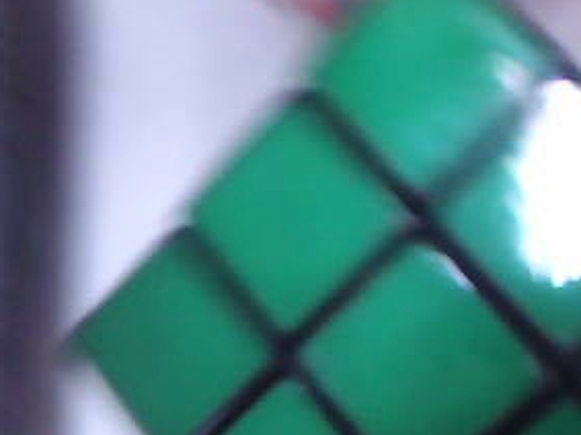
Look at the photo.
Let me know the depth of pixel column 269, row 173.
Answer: 9.8 cm
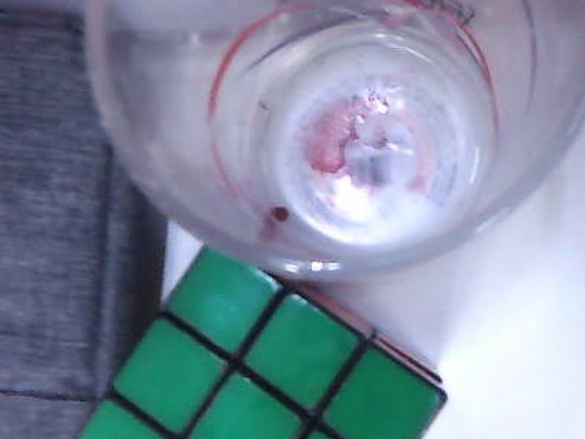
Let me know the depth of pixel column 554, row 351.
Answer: 17.6 cm
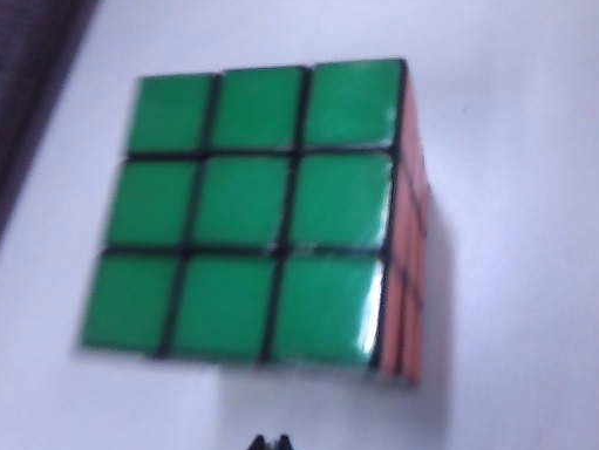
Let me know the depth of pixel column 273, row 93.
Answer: 10.7 cm
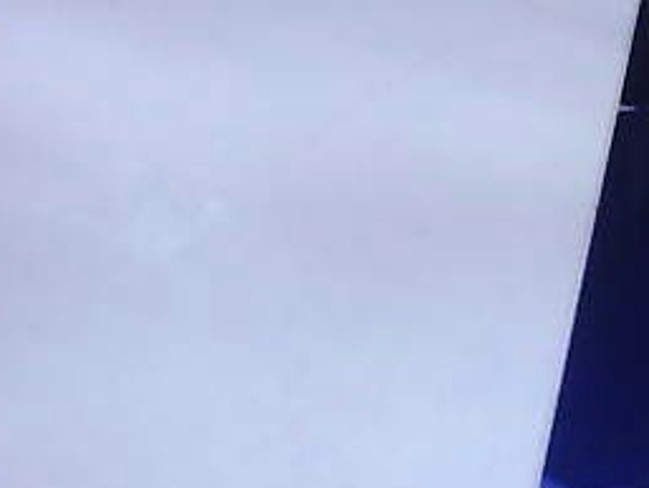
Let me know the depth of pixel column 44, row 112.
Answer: 32.5 cm
